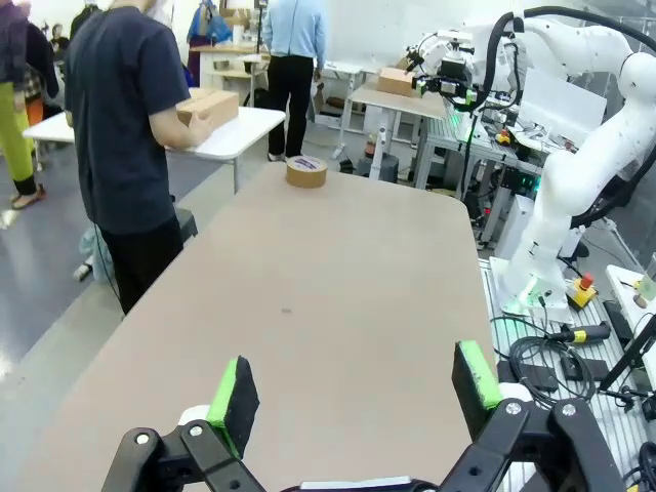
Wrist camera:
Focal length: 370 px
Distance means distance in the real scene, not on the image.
Say how far point x=557, y=209 is from point x=373, y=378.

0.536 m

Measure how far point x=162, y=374 and point x=114, y=300 are from each other.

1.388 m

Find the distance between point x=162, y=374 and the camera.

0.476 m

How far is point x=15, y=391 from me, looking through this camera?

1.067 m

